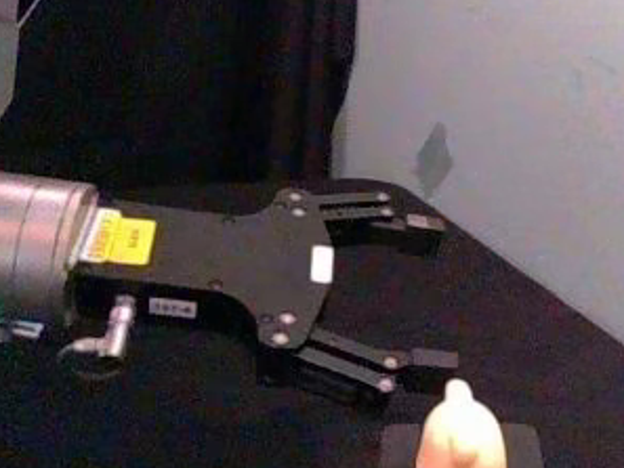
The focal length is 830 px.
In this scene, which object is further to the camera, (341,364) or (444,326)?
(444,326)

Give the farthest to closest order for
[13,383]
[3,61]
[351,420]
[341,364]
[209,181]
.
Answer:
1. [209,181]
2. [13,383]
3. [351,420]
4. [341,364]
5. [3,61]

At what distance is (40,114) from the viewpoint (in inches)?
36.15

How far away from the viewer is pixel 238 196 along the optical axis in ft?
2.66

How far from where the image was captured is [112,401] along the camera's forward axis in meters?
0.49

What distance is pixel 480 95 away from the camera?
2.342ft

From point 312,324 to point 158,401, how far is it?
21.0 cm

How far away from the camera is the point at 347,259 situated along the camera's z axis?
0.68 m

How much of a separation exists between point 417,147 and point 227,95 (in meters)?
0.26

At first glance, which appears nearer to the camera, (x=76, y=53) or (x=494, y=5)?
(x=494, y=5)

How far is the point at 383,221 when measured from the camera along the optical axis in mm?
368

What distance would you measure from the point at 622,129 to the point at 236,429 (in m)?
0.32

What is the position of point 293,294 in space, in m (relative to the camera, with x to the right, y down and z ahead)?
(-0.006, 0.023, 0.322)

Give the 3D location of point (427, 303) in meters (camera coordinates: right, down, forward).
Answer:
(0.086, 0.051, 0.612)

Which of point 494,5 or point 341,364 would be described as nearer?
point 341,364

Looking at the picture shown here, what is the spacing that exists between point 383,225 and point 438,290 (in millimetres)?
276

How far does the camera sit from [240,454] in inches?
17.71

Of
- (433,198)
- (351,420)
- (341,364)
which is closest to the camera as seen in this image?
(341,364)

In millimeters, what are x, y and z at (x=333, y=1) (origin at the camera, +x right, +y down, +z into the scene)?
(24, -262, 920)

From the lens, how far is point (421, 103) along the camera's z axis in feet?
2.67

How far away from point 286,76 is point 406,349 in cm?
47.4

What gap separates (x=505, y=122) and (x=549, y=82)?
7.0 centimetres

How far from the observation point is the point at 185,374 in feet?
1.70
